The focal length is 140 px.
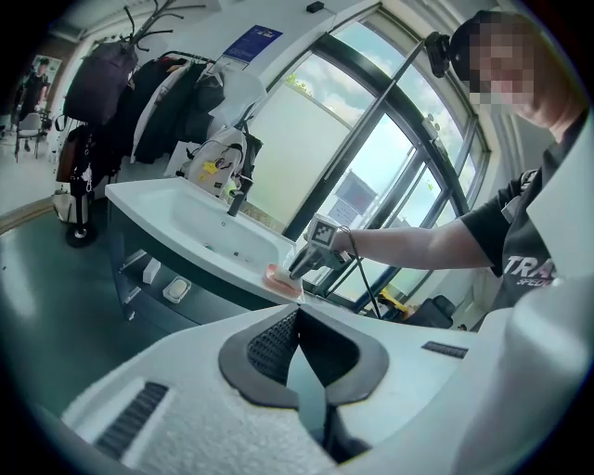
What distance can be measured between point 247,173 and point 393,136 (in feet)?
5.495

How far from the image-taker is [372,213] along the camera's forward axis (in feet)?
5.082

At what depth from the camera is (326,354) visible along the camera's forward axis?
0.239 ft

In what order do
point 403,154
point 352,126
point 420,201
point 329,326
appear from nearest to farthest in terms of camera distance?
point 329,326
point 352,126
point 403,154
point 420,201

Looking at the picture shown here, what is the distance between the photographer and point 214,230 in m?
0.548

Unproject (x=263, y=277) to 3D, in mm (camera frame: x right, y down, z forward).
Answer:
(-97, 118, 381)

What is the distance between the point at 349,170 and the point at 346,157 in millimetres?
141

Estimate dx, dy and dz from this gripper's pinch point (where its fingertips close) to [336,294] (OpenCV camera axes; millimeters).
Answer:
(546, 783, 1768)

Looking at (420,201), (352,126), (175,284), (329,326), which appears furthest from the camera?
(420,201)

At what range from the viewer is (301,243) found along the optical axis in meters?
1.581

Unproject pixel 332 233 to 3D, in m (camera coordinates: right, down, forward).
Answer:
(0.090, -0.007, 0.352)

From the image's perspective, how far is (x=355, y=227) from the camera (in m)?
1.594

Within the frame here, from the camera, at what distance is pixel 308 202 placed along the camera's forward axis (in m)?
1.401

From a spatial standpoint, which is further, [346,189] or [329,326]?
[346,189]

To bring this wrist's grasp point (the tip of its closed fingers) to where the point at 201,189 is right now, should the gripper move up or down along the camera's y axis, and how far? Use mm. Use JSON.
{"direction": "up", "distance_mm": 283}

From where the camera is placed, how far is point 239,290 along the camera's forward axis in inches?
13.66

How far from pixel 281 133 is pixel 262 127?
0.198 meters

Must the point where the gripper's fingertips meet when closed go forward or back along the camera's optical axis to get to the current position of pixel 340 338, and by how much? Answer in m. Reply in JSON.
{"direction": "back", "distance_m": 0.044}

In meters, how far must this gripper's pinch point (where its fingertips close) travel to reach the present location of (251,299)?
0.313

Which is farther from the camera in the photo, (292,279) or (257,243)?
(257,243)

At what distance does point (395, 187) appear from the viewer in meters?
1.422

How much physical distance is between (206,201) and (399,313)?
2.409m

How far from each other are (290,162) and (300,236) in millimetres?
775

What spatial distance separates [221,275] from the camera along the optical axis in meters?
0.317

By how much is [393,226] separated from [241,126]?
1.912m

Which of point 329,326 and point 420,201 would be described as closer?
point 329,326

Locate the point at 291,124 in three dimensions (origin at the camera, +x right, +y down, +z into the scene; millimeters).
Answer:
(-56, -1084, 1150)
